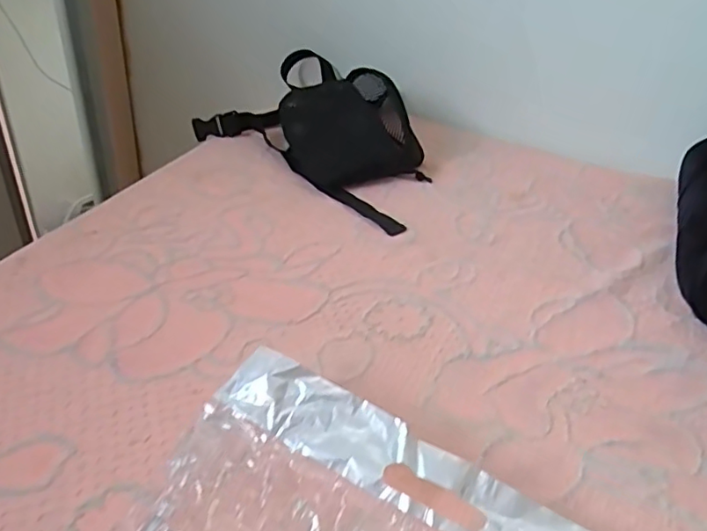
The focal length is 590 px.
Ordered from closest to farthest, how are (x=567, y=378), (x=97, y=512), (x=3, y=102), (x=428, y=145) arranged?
(x=97, y=512) < (x=567, y=378) < (x=428, y=145) < (x=3, y=102)

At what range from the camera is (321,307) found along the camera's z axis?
0.518 metres

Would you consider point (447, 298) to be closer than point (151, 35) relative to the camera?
Yes

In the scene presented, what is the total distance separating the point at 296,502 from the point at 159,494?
83 mm

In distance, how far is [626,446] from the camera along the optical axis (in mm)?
430

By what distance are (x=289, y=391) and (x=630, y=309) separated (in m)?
0.350

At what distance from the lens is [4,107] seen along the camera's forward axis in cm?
120.5

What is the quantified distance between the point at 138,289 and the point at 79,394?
116 millimetres

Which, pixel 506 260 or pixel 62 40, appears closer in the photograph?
pixel 506 260

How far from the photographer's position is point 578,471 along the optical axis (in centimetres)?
40.7

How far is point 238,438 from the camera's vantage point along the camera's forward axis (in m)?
0.372

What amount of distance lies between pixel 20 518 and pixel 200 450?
0.351 ft

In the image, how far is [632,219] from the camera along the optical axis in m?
0.694

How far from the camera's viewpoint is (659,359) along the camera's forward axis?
0.506 meters

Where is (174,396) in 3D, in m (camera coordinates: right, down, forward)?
(-0.130, 0.095, 0.425)

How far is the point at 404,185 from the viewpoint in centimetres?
71.2

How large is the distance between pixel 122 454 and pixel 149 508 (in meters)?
0.052

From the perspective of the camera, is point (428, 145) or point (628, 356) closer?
point (628, 356)

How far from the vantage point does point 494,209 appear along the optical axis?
685 mm

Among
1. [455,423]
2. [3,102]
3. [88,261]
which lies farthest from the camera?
[3,102]

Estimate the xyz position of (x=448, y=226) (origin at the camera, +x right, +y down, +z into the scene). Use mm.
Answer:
(105, -43, 644)

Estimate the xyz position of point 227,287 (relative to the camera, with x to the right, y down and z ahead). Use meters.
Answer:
(-0.113, 0.020, 0.525)

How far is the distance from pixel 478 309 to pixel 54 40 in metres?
1.158
